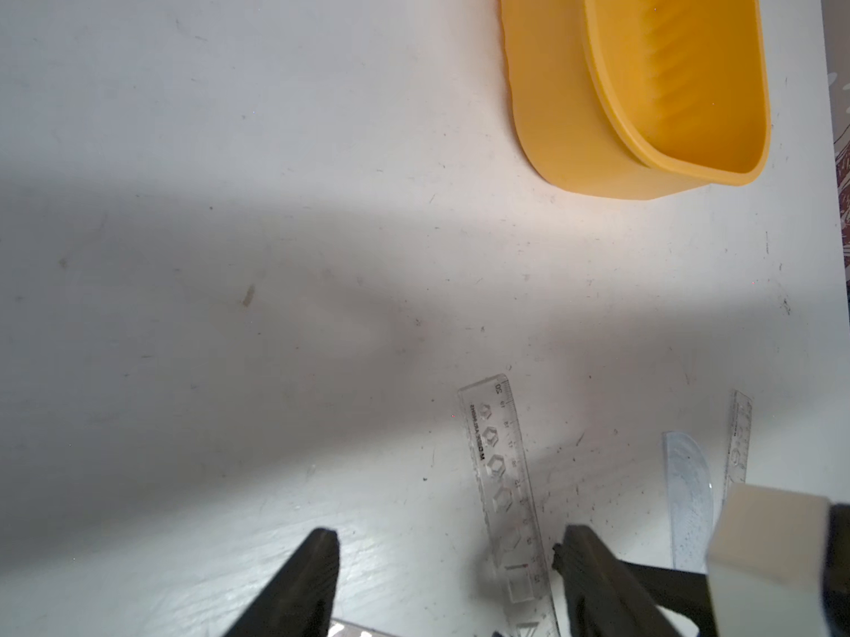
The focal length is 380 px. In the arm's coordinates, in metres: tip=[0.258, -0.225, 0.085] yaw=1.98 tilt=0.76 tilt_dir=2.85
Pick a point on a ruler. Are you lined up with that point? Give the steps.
Ruler: at (498, 452)
Spot straight below the gripper: (361, 470)
Error right in the image ~ 0.072 m
Error up in the image ~ -0.002 m
Image right, in the arm's axes = (cos(yaw), sin(yaw)) = (cos(1.98), sin(1.98)) = (-0.398, 0.917)
Image up, in the arm's axes = (-sin(yaw), cos(yaw)) = (-0.917, -0.398)
Move = error right * image right + error up * image up = 0.072 * (-0.398, 0.917) + (-0.002) * (-0.917, -0.398) = (-0.027, 0.067) m
Target = tip + move = (0.258, -0.225) + (-0.027, 0.067) = (0.231, -0.158) m
Distance to move = sqrt((-0.027)**2 + 0.067**2) = 0.072 m
Lined up (within 0.02 m)? 0.072 >= 0.02, so no
